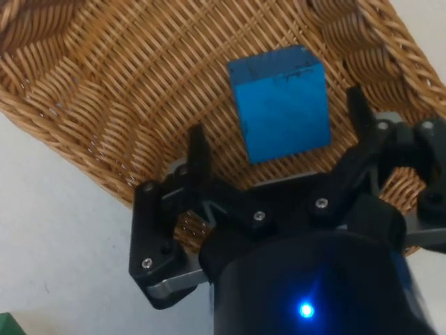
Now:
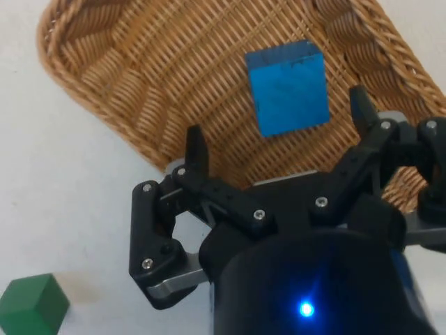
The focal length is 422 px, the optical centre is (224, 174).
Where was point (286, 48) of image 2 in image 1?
[276, 55]
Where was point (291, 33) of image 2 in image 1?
[281, 37]
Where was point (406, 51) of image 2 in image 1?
[421, 59]
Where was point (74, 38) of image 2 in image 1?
[15, 47]
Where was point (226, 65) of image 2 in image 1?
[205, 75]
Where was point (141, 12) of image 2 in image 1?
[100, 12]
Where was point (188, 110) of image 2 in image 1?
[161, 128]
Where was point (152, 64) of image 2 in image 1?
[115, 75]
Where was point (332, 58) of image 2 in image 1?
[329, 65]
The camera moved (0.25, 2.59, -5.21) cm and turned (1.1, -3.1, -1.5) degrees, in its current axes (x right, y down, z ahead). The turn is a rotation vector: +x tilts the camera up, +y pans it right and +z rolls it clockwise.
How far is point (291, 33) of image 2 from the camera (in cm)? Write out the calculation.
Same point in image 1: (281, 37)
Lens distortion: small
Corrected for the turn = (281, 37) rotated by (-1.1, 3.1, 1.5) degrees = (308, 47)
Disparity in x = 308 − 291 = 17 px
Pixels from centre = 308 − 224 = 84 px
Depth = (focal length × move right − pixels from centre × move ahead) / disparity = (422 × 0.25 − 84 × (-5.21)) / 17 = (105.5 − (-437.64)) / 17 = 543.14 / 17 = 31.9 cm
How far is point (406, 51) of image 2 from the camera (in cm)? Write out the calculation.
Same point in image 1: (421, 59)
Lens distortion: small
Corrected for the turn = (421, 59) rotated by (-1.1, 3.1, 1.5) degrees = (451, 70)
Disparity in x = 451 − 406 = 45 px
Pixels from centre = 451 − 224 = 227 px
Depth = (focal length × move right − pixels from centre × move ahead) / disparity = (422 × 0.25 − 227 × (-5.21)) / 45 = (105.5 − (-1182.67)) / 45 = 1288.17 / 45 = 28.6 cm
